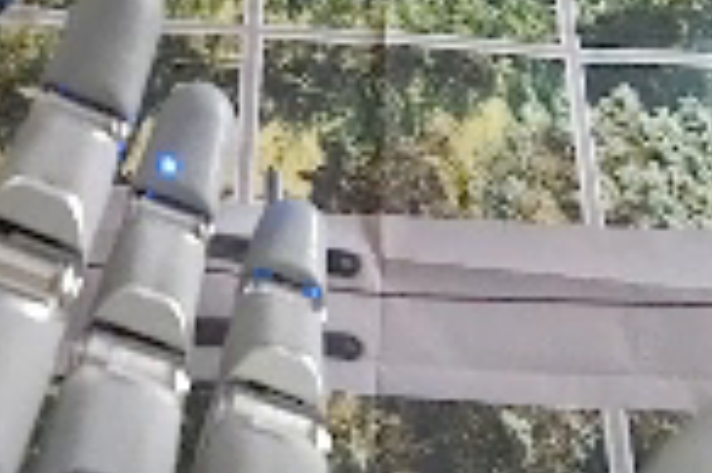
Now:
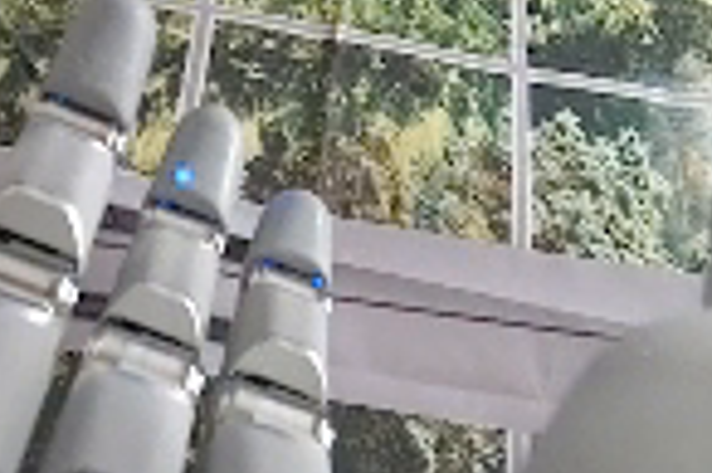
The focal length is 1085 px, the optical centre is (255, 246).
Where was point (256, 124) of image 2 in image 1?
[314, 135]
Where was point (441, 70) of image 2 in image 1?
[493, 61]
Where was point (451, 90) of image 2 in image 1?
[504, 79]
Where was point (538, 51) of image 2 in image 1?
[588, 31]
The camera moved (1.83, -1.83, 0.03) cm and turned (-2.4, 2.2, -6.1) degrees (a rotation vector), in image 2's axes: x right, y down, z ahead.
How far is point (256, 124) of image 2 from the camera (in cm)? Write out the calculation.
Same point in image 1: (314, 135)
Lens distortion: small, but non-square pixels can throw off triangulation
Depth by eye ≈ 63.0 cm
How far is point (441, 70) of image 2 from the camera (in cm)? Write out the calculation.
Same point in image 1: (493, 61)
Lens distortion: small, but non-square pixels can throw off triangulation
Depth by eye ≈ 66.5 cm
